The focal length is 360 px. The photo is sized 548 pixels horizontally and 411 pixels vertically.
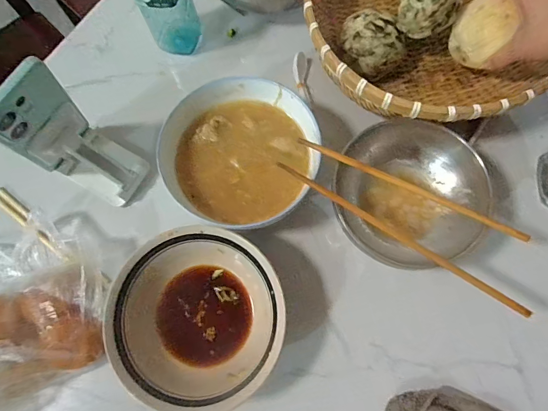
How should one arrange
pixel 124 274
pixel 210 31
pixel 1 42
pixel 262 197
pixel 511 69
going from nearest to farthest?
pixel 124 274, pixel 262 197, pixel 511 69, pixel 210 31, pixel 1 42

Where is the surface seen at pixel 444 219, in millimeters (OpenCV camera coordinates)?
(186, 15, 395)

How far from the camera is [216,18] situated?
516mm

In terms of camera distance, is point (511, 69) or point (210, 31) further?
point (210, 31)

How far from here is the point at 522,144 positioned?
44.0 centimetres

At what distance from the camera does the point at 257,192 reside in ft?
1.333

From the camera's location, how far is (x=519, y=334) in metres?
0.381

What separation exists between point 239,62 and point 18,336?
18.55 inches

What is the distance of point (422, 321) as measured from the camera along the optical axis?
391mm

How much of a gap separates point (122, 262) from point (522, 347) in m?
0.443

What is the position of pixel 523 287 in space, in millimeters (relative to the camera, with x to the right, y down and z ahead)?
(279, 92, 403)

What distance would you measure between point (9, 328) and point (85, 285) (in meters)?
0.078

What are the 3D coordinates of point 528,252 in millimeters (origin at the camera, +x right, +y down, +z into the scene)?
(291, 54, 414)

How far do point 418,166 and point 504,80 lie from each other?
0.168 meters

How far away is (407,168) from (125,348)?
0.354m

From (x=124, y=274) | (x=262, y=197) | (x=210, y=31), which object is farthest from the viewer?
(x=210, y=31)

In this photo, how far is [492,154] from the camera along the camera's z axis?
43.7 cm

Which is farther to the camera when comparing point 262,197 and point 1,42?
point 1,42

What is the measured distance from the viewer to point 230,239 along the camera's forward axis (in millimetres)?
372

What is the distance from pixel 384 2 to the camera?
0.512 meters

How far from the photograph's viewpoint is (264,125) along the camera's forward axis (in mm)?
425

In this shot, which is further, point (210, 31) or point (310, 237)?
point (210, 31)

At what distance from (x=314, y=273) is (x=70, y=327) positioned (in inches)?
10.26
